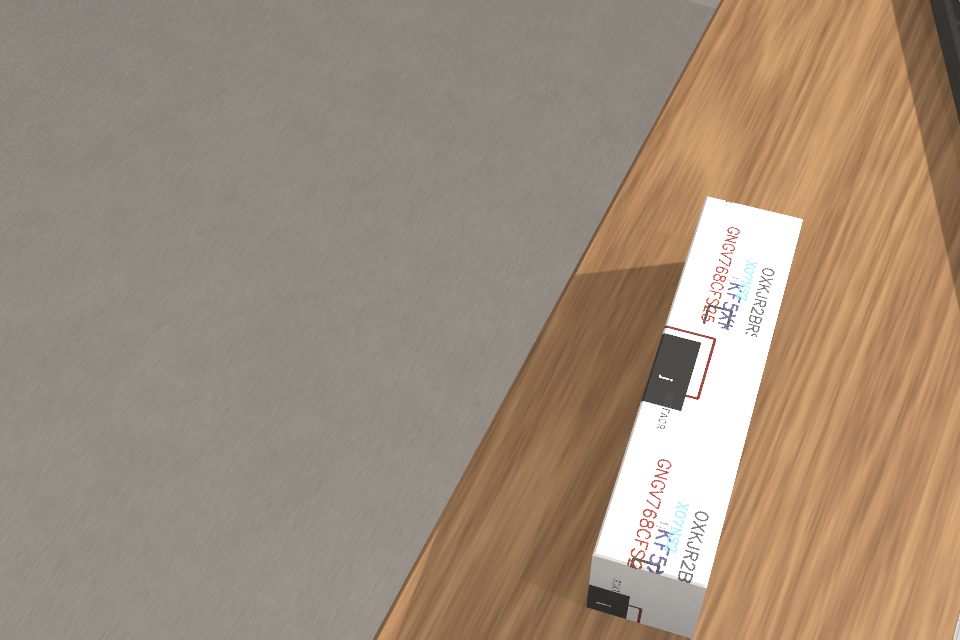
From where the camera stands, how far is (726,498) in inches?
20.30

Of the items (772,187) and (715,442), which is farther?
(772,187)

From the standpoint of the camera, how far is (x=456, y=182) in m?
1.90

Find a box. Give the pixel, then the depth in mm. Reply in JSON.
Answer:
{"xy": [693, 420], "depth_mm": 535}

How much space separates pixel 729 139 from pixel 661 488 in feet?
0.73

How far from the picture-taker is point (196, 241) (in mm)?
1847

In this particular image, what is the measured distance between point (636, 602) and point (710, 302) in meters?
0.12

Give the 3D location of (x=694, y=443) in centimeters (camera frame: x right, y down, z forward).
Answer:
(7.8, 4.5, 52.9)

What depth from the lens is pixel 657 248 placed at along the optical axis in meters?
0.64

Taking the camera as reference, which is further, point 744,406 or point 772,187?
point 772,187

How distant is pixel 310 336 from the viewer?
175.8 centimetres

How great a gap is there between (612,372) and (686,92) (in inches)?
6.61

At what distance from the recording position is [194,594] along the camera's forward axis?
1.56m

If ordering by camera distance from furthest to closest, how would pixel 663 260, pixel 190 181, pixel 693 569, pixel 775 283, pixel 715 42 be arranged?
1. pixel 190 181
2. pixel 715 42
3. pixel 663 260
4. pixel 775 283
5. pixel 693 569

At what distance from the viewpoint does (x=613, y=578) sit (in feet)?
1.68

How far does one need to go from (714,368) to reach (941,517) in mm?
107

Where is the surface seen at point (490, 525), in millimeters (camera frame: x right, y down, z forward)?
(4, 79, 559)

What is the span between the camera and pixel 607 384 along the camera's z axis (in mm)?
597
